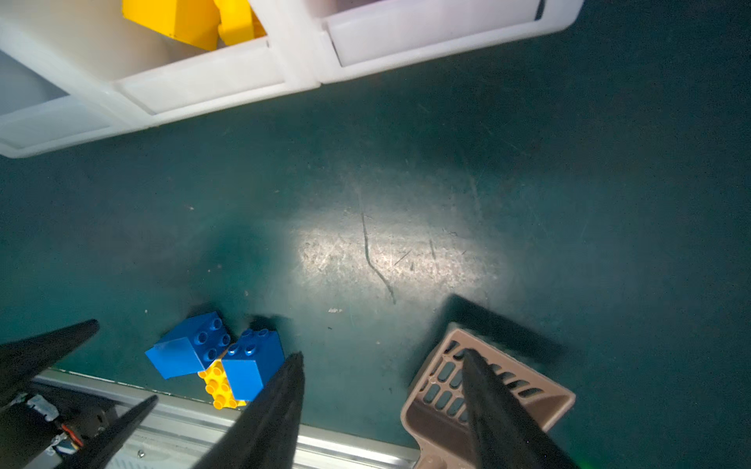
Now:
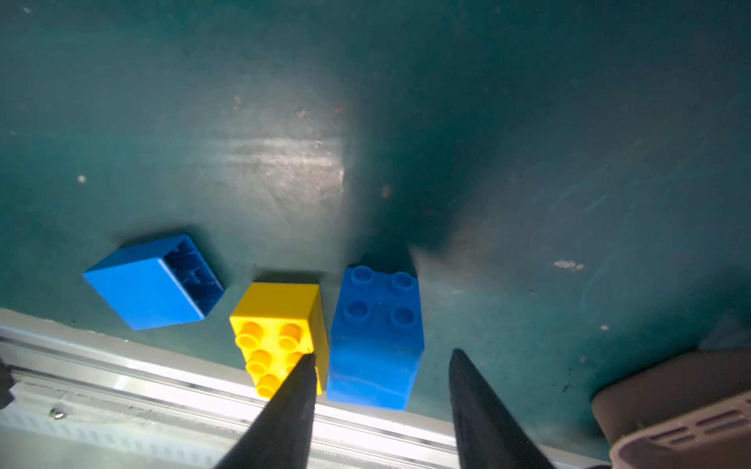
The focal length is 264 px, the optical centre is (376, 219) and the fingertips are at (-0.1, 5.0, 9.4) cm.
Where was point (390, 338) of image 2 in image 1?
[242, 359]
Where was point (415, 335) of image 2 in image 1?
[254, 356]
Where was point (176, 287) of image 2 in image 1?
[189, 346]
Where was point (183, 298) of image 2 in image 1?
[192, 353]
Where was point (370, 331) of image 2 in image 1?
[235, 356]
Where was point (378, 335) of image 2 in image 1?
[238, 358]
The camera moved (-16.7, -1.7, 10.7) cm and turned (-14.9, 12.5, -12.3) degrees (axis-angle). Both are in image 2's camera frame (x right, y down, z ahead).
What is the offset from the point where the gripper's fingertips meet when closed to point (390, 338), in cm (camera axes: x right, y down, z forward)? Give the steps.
Same point in image 1: (242, 359)
Lens distortion: small
Without the rotation = (242, 359) rotated by (14.9, -12.5, 12.3) degrees = (154, 256)
Shift in x = 154 - 390 = -236 px
Pixels from centre = 154 - 376 = -222 px
Depth = (focal length * move right - pixels from centre * move ahead) / shift = (264 * (-16.7) - (-222) * 10.7) / (-236) = (-4408.8 - (-2375.4)) / (-236) = -2033.4 / (-236) = 8.6 cm
Right of the camera ~ 0.4 cm
Down from the camera ~ 3.6 cm
From the fingertips = (right, down, depth) - fingertips = (0.4, 3.6, 8.6) - (-0.1, 5.0, 9.4) = (0.5, -1.4, -0.8) cm
If I closed now, would that point be between the fingertips? maybe
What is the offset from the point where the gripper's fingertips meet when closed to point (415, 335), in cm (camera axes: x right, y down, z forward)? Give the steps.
Same point in image 1: (254, 356)
Lens distortion: small
Without the rotation = (254, 356) rotated by (14.9, -12.5, 12.3) degrees = (168, 255)
Shift in x = 168 - 415 = -247 px
Pixels from centre = 168 - 376 = -208 px
Depth = (focal length * move right - pixels from centre * move ahead) / shift = (264 * (-16.7) - (-208) * 10.7) / (-247) = (-4408.8 - (-2225.6)) / (-247) = -2183.2 / (-247) = 8.8 cm
Right of the camera ~ 1.3 cm
Down from the camera ~ 3.6 cm
From the fingertips = (right, down, depth) - fingertips = (1.3, 3.6, 8.8) - (-0.1, 5.0, 9.4) = (1.4, -1.4, -0.6) cm
If I closed now, would that point be between the fingertips? maybe
